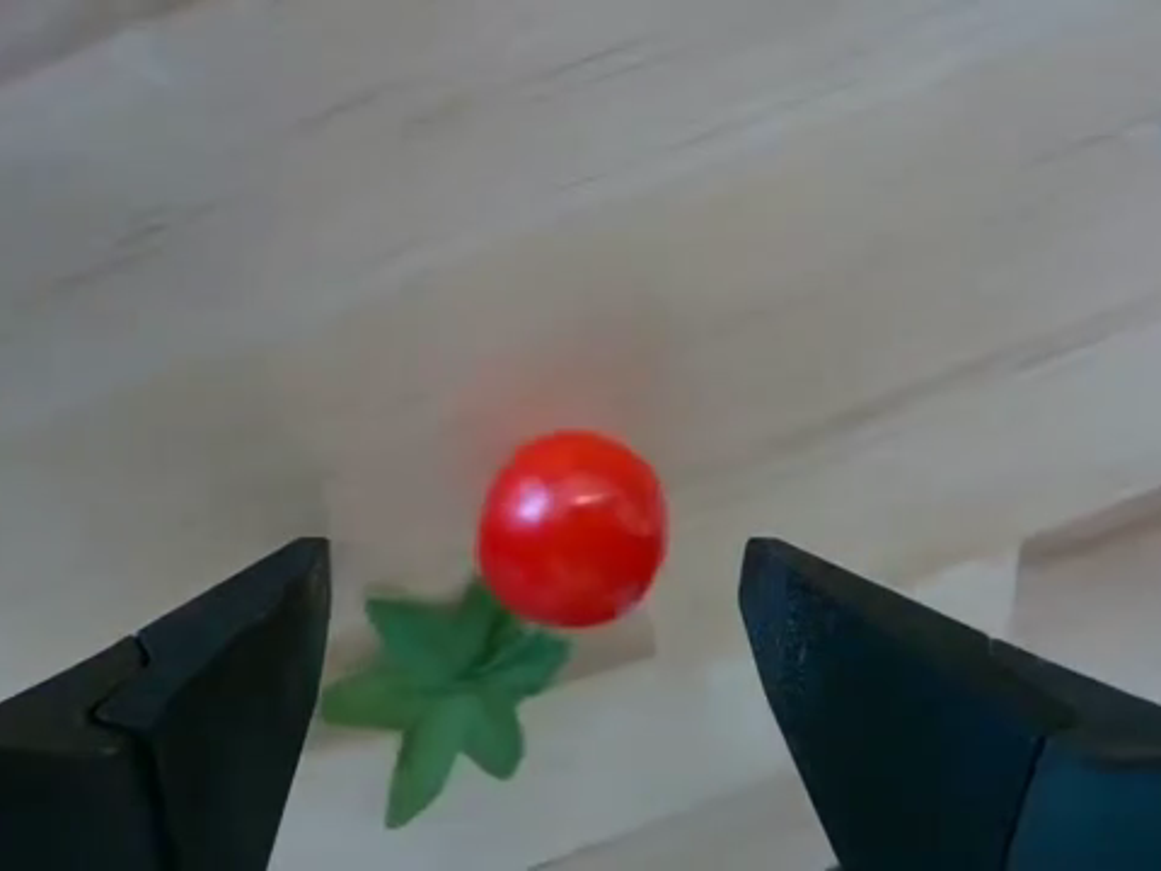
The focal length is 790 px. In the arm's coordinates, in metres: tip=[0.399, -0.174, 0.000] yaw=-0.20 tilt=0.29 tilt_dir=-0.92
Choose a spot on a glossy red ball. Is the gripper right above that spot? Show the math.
Glossy red ball: at (569, 540)
Going straight down, the gripper lands at: (555, 579)
Offset right in the image: about -0.001 m
Offset up in the image: about 0.014 m
Image right, in the arm's axes = (cos(yaw), sin(yaw)) = (cos(-0.20), sin(-0.20)) = (0.980, -0.199)
Image up, in the arm's axes = (-sin(yaw), cos(yaw)) = (0.199, 0.980)
Move = offset right * image right + offset up * image up = -0.001 * (0.980, -0.199) + 0.014 * (0.199, 0.980) = (0.002, 0.014) m
Goal = tip + move = (0.399, -0.174) + (0.002, 0.014) = (0.401, -0.160) m
Length of the move = sqrt(0.002^2 + 0.014^2) = 0.014 m
Lined up (within 0.02 m)? 0.014 < 0.02, so yes
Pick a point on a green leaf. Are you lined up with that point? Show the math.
Green leaf: at (494, 736)
Going straight down, the gripper lands at: (555, 579)
Offset right in the image: about -0.007 m
Offset up in the image: about -0.038 m
Image right, in the arm's axes = (cos(yaw), sin(yaw)) = (cos(-0.20), sin(-0.20)) = (0.980, -0.199)
Image up, in the arm's axes = (-sin(yaw), cos(yaw)) = (0.199, 0.980)
Move = offset right * image right + offset up * image up = -0.007 * (0.980, -0.199) + (-0.038) * (0.199, 0.980) = (-0.014, -0.036) m
Goal = tip + move = (0.399, -0.174) + (-0.014, -0.036) = (0.385, -0.210) m
Length of the move = sqrt((-0.014)^2 + (-0.036)^2) = 0.039 m
Lined up (within 0.02 m)? 0.039 >= 0.02, so no
